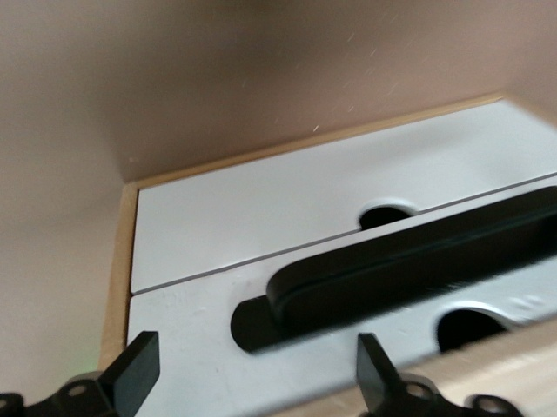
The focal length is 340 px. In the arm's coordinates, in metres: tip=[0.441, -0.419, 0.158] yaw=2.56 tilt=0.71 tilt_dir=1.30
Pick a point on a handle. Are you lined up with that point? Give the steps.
Handle: pixel (392, 274)
Where the gripper would land if it went straight down: (252, 308)
Offset right in the picture ~ 0.068 m
Offset up in the picture ~ 0.022 m
Picture right, in the arm's axes = (cos(yaw), sin(yaw)) = (cos(2.56), sin(2.56)) = (-0.836, 0.549)
Picture up, in the arm's axes = (-sin(yaw), cos(yaw)) = (-0.549, -0.836)
Move = offset right * picture right + offset up * picture up = 0.068 * (-0.836, 0.549) + 0.022 * (-0.549, -0.836) = (-0.069, 0.019) m
New position = tip + move = (0.441, -0.419) + (-0.069, 0.019) = (0.372, -0.400) m
Length of the move = sqrt((-0.069)**2 + 0.019**2) = 0.072 m
Lined up (within 0.02 m)? 0.072 >= 0.02, so no
